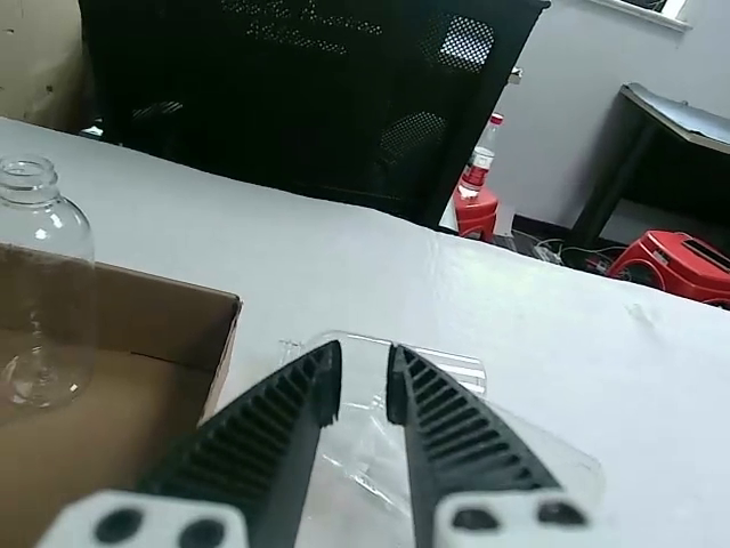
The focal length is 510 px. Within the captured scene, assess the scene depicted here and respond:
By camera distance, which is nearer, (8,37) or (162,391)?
(162,391)

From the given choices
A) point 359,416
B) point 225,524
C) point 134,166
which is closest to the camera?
point 225,524

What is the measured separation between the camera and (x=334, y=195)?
0.645 meters

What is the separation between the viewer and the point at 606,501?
304 mm

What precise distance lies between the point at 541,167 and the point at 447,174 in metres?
1.865

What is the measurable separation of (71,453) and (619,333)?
403 millimetres

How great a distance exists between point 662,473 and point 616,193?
2139mm

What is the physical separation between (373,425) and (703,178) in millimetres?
2380

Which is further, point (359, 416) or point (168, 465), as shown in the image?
point (359, 416)

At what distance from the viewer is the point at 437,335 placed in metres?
0.371

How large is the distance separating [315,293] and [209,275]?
0.073 meters

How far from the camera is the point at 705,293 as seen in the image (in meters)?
1.605

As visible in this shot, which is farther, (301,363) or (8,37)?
(8,37)

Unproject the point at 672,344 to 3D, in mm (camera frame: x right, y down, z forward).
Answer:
(258, 61, 451)

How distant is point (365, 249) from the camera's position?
429 millimetres

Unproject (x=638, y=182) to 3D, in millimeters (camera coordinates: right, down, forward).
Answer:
(1121, -397, 2216)

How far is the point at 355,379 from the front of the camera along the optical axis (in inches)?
12.47

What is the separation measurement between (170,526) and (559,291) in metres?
0.437

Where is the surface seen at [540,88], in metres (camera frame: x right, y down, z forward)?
(0.672, -0.766, 2.126)

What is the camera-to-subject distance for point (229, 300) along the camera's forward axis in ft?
0.843

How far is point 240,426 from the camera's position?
0.098m

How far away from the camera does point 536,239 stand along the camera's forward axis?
2.423 meters

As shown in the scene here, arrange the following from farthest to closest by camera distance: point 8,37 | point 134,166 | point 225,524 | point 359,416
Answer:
point 8,37 → point 134,166 → point 359,416 → point 225,524
